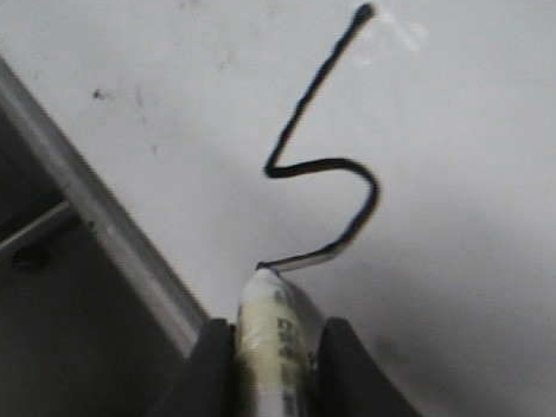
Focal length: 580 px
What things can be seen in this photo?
A marker held by dark gripper fingers, a pale board with a black line drawn on it, and the board's grey edge beside a dark area.
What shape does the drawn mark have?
It is a line that bends and curves, much like the number 5 without its top bar or a letter S.
closest to cam between the point at (x=109, y=87) and the point at (x=548, y=316)? Tell me briefly.
Should be the point at (x=548, y=316).
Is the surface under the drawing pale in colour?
Yes, the surface is a pale grey or white.
For the point at (x=532, y=113) and the point at (x=232, y=280), which is farther from the camera? Tell me briefly.
The point at (x=232, y=280), I'd say.
Depth estimate for the white marker seen at (x=276, y=365), please. In cm, please. Answer in a sentence.
I'd estimate 9.2 cm.
